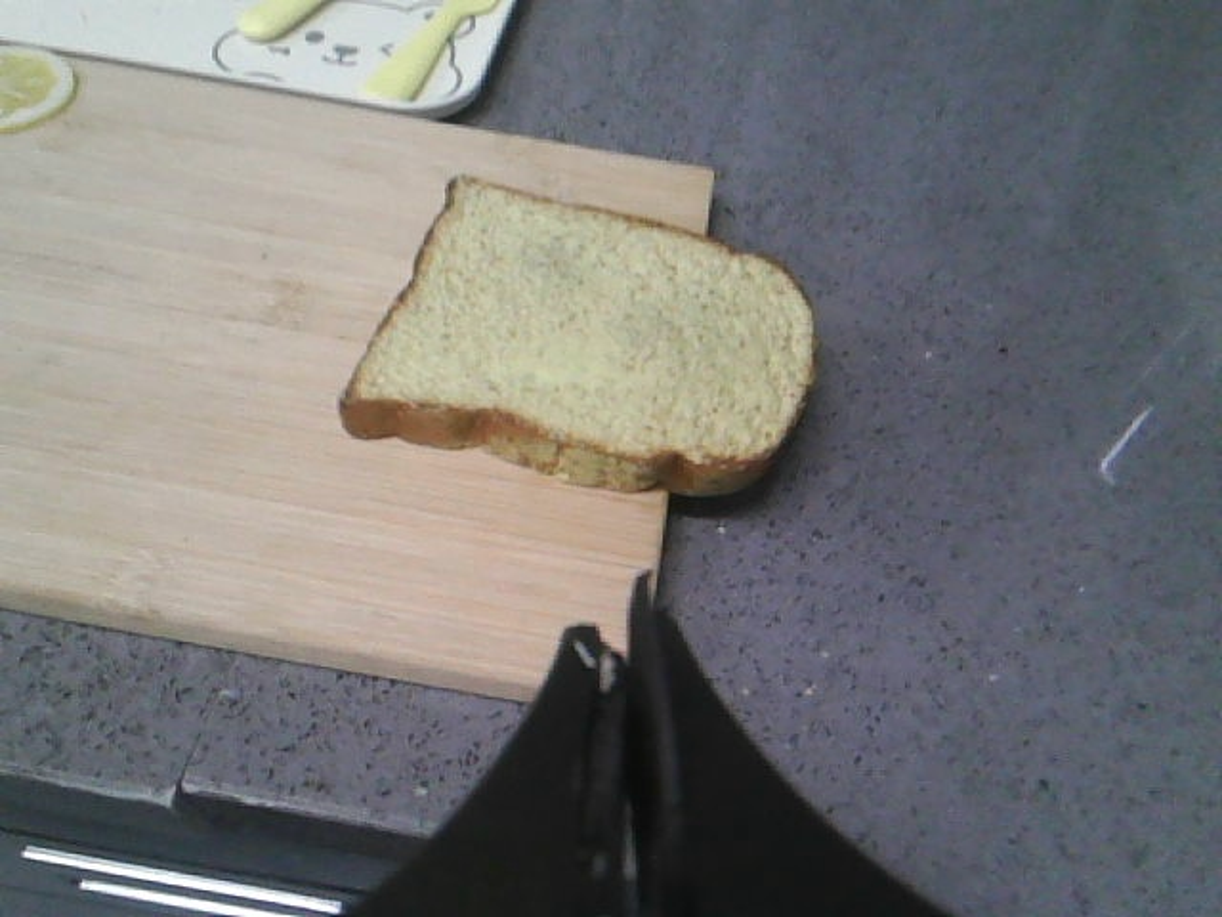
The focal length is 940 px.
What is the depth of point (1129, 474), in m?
0.337
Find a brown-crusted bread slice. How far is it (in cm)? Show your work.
Pixel: (604, 348)
Opposite edges: (396, 302), (802, 401)
Size in pixels = √((802 − 396)² + (401 − 302)²) = 418 px
Physical size ≈ 13.7 cm
Distance from the camera = focal length × physical size / size in pixels = 940 × 13.7 / 418 = 30.8 cm
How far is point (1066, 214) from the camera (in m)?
0.425
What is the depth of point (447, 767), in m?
0.255
